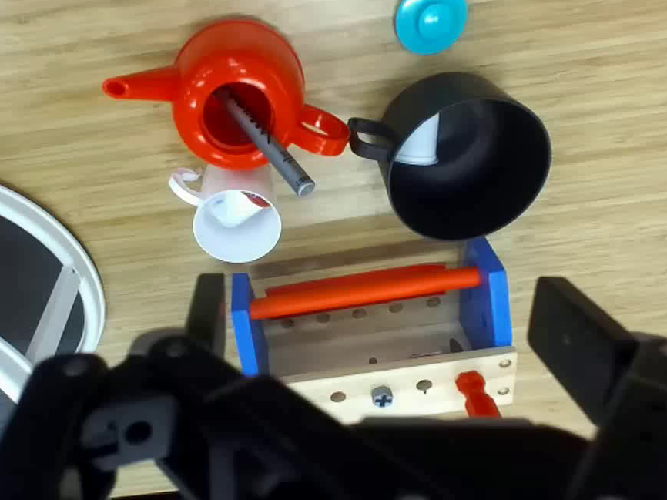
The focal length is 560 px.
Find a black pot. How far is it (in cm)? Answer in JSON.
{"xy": [459, 196], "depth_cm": 51.5}
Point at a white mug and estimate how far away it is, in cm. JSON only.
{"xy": [236, 223], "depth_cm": 50.3}
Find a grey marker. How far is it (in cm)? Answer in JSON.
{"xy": [281, 159], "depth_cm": 39.5}
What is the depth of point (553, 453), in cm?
8.9
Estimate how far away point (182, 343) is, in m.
0.115
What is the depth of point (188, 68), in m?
0.408
